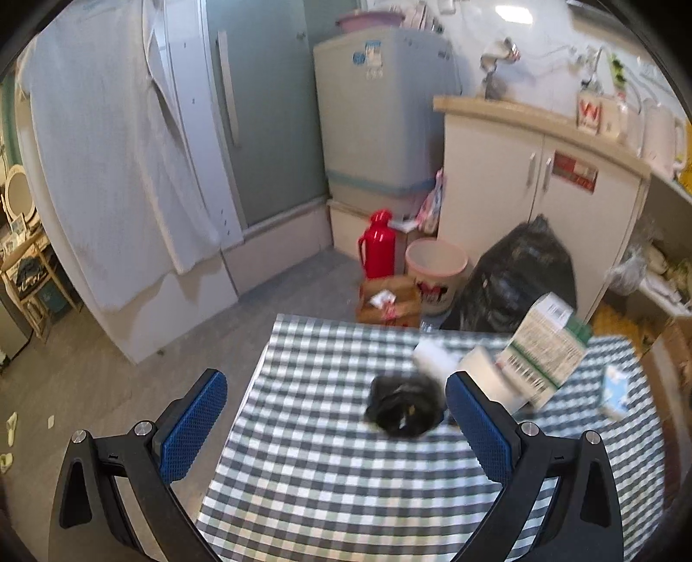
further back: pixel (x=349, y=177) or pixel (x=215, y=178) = Pixel (x=349, y=177)
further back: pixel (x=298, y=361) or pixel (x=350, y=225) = Pixel (x=350, y=225)
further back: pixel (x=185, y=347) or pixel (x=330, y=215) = Pixel (x=330, y=215)
